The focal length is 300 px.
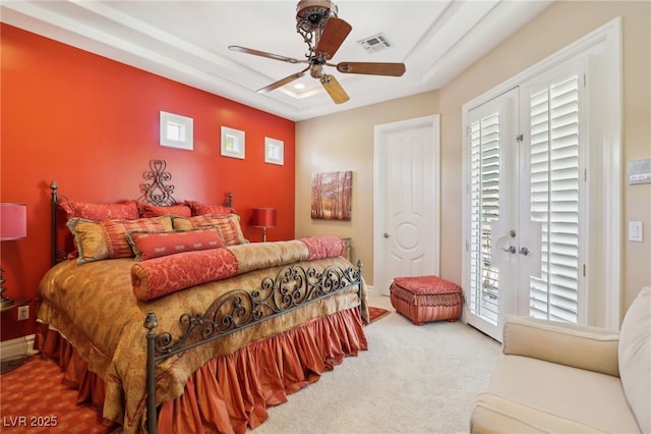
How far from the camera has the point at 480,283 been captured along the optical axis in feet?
10.3

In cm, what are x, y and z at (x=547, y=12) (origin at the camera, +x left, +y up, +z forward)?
(-174, 160, 231)

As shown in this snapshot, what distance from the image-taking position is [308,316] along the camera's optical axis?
91.1 inches

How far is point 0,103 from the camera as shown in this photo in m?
2.51

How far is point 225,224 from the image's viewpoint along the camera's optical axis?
357cm

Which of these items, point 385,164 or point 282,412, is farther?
point 385,164

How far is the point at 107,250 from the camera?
2549 mm

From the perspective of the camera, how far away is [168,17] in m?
2.72

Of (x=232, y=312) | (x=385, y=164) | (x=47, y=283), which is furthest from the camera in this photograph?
(x=385, y=164)

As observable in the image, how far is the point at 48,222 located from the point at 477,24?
4366mm

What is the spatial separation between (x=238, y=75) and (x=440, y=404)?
13.2ft

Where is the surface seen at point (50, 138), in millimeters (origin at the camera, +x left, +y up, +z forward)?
(2577, 738, 2770)

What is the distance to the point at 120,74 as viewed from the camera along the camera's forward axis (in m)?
3.22

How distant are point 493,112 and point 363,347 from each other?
102 inches

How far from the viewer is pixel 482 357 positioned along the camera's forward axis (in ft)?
8.64

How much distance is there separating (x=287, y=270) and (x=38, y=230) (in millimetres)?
2446

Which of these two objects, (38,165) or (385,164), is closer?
(38,165)

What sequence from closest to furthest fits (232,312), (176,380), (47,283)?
(176,380), (232,312), (47,283)

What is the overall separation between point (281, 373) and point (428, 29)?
3.32 metres

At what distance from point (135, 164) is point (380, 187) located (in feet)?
10.7

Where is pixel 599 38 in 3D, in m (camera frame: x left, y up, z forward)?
(-1.75, 1.14, 1.89)

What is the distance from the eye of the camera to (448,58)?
3213 mm

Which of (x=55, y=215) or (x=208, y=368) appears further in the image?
(x=55, y=215)
